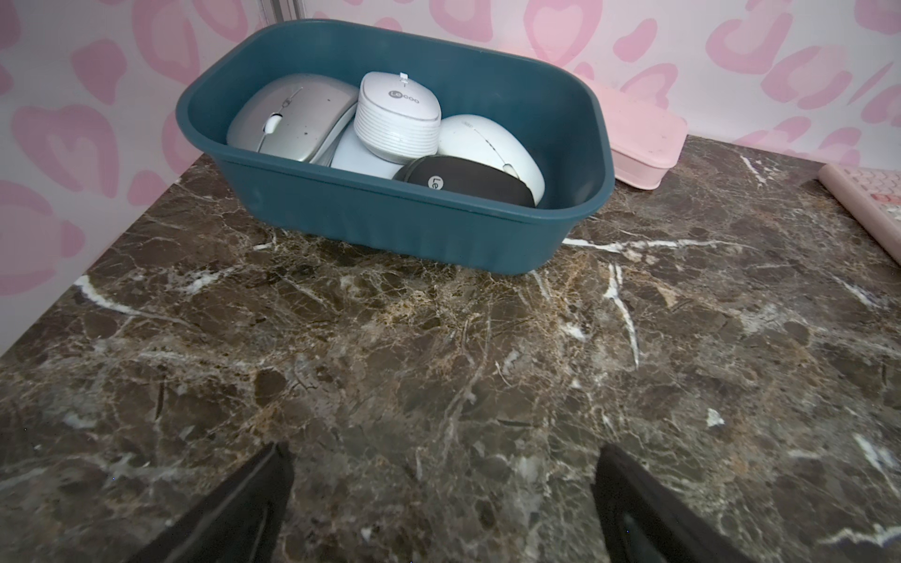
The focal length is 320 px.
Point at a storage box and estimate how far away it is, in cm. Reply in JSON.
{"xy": [383, 214], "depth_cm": 17.0}
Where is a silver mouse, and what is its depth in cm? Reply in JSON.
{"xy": [295, 116], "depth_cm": 19.6}
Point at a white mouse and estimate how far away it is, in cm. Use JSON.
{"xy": [473, 137], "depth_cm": 23.8}
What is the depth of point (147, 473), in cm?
13.6
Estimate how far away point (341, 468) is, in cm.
14.4
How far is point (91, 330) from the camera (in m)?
0.167
